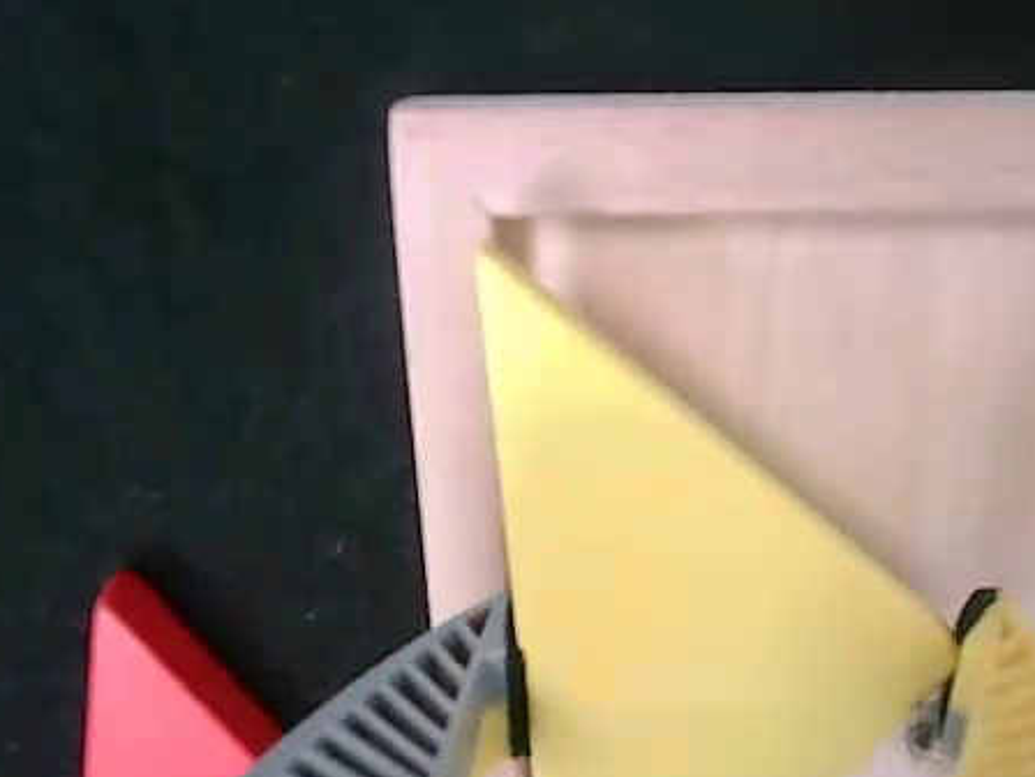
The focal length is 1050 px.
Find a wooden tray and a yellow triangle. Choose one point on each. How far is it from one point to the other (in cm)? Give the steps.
Wooden tray: pixel (1033, 334), depth: about 11.2 cm
Yellow triangle: pixel (724, 657), depth: about 11.4 cm
Difference across the image: about 4.8 cm
Depth difference = 11.4 - 11.2 = 0.2 cm
Total distance = sqrt(difference across the image^2 + depth difference^2) = sqrt(4.8^2 + 0.2^2) = 4.8 cm
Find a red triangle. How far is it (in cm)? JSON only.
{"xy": [176, 731], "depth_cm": 13.2}
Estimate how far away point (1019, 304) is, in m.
0.11
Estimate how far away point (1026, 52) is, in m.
0.10
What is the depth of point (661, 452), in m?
0.10
